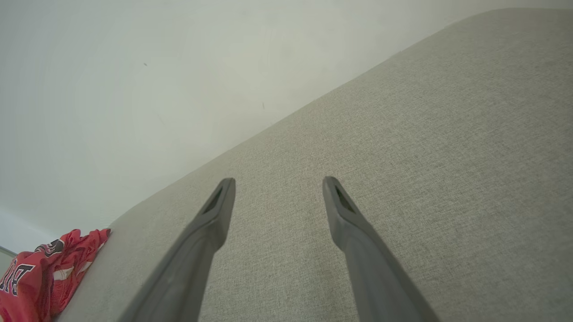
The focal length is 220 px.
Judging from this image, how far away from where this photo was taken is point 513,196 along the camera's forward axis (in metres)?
0.143

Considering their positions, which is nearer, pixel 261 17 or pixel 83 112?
pixel 261 17

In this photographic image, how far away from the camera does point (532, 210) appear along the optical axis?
0.435 feet

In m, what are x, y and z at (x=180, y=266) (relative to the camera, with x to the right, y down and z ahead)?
(-0.032, 0.027, 0.065)

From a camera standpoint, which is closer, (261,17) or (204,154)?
(261,17)

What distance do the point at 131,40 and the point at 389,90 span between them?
58.8cm

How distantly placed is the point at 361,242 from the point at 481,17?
492mm

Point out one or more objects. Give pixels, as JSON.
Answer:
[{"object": "garment", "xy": [40, 273]}]

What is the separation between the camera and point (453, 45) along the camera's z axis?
0.308m

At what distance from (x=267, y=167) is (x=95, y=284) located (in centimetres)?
37.7

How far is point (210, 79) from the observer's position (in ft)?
1.844

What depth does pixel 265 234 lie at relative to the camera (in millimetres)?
235

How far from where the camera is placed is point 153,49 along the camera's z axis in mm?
518

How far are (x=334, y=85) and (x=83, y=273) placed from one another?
2.353 feet

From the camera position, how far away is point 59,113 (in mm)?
610

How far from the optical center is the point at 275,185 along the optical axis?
0.914 ft

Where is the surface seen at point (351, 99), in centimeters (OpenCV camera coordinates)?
(9.9, -12.3, 34.3)

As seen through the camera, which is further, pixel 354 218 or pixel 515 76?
pixel 515 76
